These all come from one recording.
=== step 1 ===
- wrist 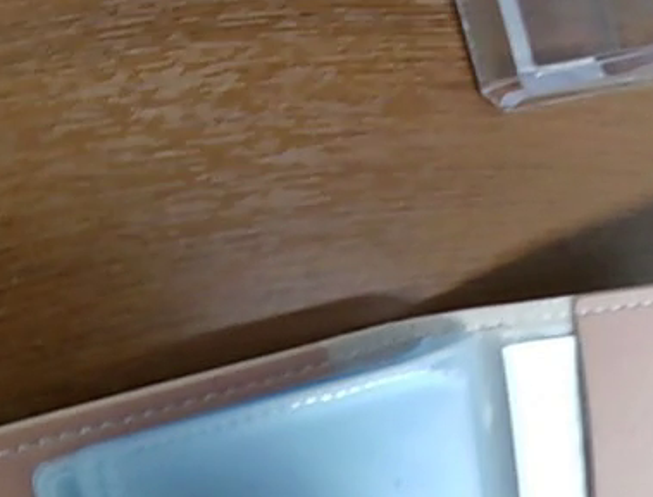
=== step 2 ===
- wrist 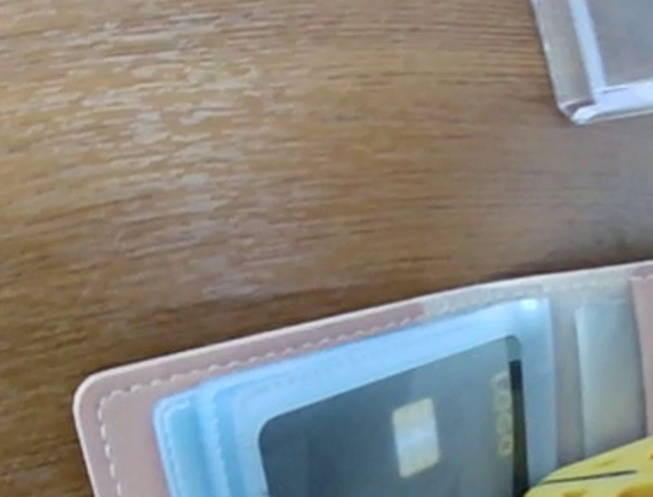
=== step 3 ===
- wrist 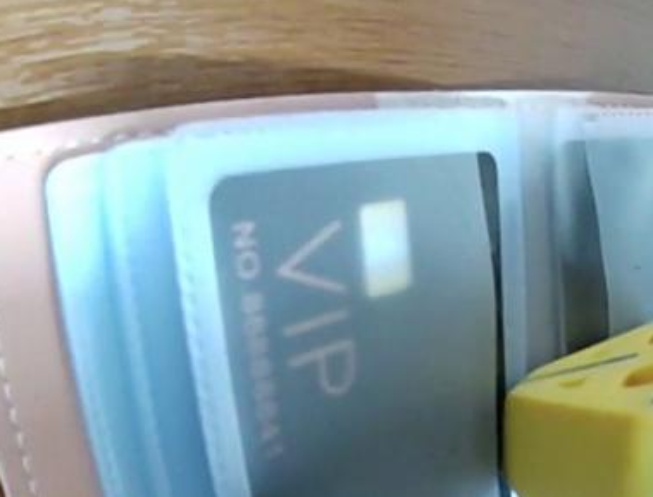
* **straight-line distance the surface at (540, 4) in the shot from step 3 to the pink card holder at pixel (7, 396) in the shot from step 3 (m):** 0.10
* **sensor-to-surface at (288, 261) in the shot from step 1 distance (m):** 0.11
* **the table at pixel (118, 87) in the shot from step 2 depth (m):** 0.10
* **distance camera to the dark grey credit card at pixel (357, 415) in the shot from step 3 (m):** 0.08
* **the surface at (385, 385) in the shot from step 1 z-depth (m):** 0.09
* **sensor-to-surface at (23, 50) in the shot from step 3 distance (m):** 0.08
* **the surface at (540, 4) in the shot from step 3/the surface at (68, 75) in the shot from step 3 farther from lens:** surface at (540, 4) in the shot from step 3
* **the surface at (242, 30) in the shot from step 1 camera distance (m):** 0.10
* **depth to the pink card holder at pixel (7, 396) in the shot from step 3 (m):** 0.08
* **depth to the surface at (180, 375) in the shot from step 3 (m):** 0.08
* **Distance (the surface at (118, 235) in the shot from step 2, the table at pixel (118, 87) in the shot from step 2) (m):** 0.02
